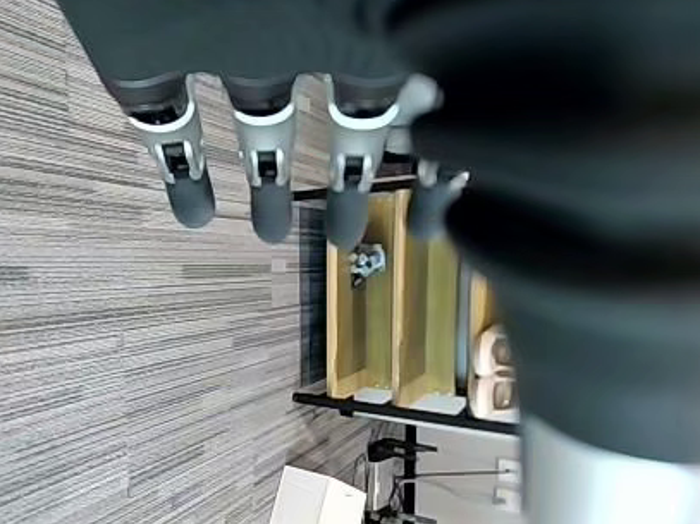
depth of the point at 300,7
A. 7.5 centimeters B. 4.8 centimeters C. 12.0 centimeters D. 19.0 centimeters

A

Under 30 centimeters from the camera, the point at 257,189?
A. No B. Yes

B

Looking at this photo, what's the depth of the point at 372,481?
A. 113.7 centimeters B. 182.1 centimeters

B

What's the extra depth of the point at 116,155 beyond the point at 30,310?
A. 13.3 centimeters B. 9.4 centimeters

A

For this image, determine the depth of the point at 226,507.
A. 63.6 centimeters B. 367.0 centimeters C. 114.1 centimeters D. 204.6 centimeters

C

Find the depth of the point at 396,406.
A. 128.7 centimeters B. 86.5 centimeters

A

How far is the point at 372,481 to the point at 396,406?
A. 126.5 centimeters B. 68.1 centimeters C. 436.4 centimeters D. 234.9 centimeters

B

